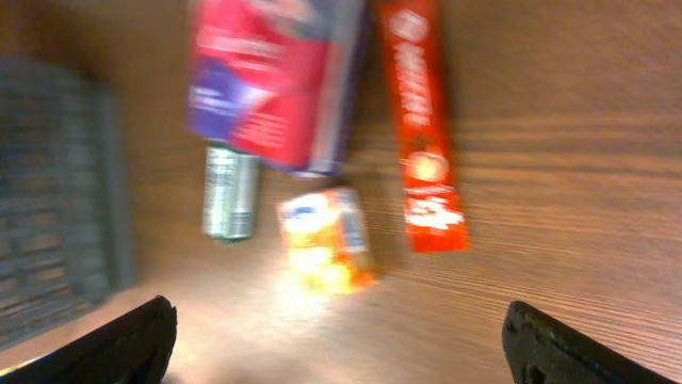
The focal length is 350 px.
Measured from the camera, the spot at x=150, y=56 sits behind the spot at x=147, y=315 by 390 millimeters.
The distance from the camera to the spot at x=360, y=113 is 260 millimeters.
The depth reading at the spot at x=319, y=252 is 258 millimeters.
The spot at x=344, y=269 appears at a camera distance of 247 millimeters.
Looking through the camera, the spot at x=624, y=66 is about 163 millimeters away.
